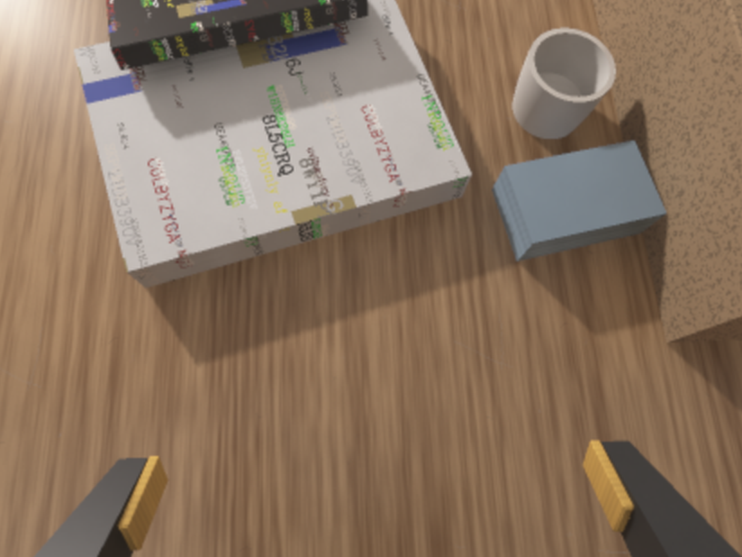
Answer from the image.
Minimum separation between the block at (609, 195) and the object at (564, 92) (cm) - 1.7 cm
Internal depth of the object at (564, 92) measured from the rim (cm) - 2.1 cm
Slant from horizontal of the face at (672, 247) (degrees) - 90 deg
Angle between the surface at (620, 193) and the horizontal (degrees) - 0 deg
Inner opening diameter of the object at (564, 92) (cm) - 3.3 cm
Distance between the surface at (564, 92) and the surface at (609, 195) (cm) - 6.2 cm
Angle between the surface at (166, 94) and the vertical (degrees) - 90 deg
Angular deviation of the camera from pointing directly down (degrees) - 20 deg
